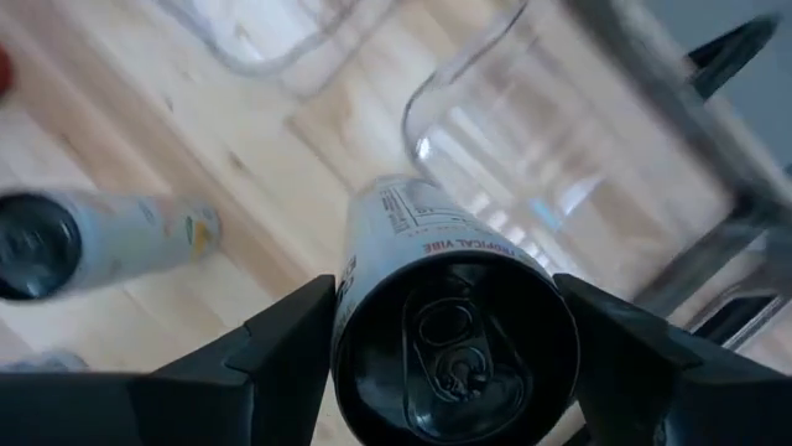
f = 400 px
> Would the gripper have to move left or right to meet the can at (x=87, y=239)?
left
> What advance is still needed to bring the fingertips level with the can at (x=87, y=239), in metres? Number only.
0.081
